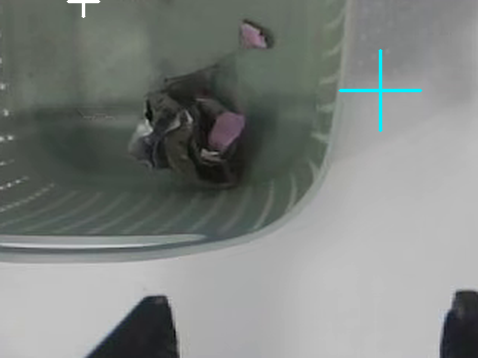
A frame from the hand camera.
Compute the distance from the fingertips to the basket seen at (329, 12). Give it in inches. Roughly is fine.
About 7 inches.
